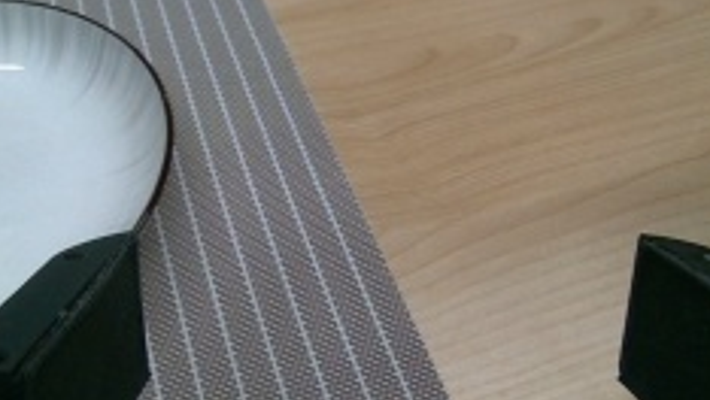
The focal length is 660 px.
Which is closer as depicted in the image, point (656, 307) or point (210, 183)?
point (656, 307)

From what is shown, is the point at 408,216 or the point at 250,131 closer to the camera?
the point at 408,216

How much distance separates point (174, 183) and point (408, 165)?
0.10 m

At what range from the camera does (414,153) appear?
0.911ft

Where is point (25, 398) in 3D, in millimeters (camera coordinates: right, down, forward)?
(-30, 18, 58)

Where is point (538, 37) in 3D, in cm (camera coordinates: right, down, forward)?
(9.0, -8.0, 33.3)

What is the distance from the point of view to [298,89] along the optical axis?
0.971 ft

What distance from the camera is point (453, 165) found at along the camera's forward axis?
27.5 centimetres

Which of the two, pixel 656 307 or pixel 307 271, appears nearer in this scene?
pixel 656 307

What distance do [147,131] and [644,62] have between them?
23.6 cm

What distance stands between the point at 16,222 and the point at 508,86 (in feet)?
0.71

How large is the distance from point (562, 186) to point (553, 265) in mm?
41

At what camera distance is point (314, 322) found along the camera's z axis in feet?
0.73

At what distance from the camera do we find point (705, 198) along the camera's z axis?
0.899 feet

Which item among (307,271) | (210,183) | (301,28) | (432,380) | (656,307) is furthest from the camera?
(301,28)

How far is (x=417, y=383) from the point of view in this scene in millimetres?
213

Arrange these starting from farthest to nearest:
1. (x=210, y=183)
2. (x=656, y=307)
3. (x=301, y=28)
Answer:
(x=301, y=28), (x=210, y=183), (x=656, y=307)

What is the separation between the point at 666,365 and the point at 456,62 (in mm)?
250

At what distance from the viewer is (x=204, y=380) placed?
20.7 cm

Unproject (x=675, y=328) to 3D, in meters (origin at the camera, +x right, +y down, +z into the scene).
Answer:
(0.039, 0.016, 0.080)

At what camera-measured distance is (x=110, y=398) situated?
0.07 meters

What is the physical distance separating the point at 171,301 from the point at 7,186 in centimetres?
8.2

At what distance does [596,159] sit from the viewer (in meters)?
0.28
